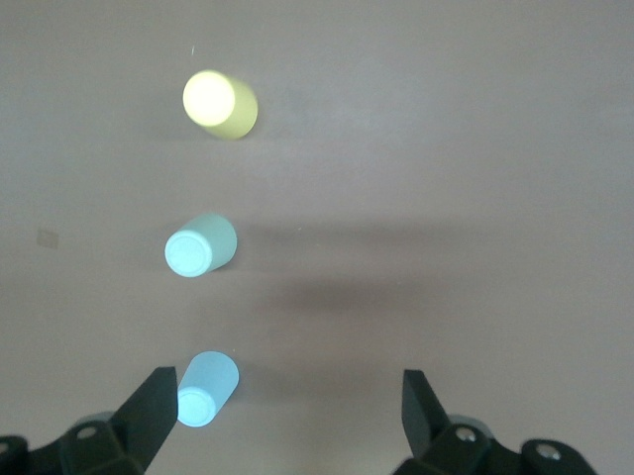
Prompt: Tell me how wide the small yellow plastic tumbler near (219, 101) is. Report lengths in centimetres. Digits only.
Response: 6.2

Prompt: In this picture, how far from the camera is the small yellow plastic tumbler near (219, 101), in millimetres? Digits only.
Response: 407

